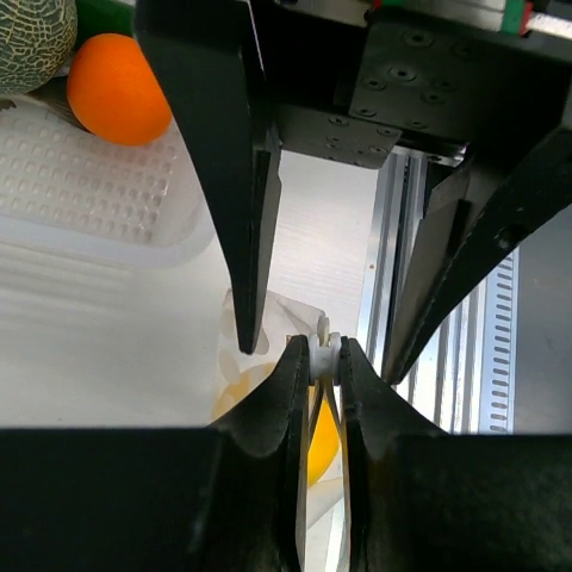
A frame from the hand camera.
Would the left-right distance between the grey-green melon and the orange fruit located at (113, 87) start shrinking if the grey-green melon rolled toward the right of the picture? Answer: yes
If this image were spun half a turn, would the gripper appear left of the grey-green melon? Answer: yes
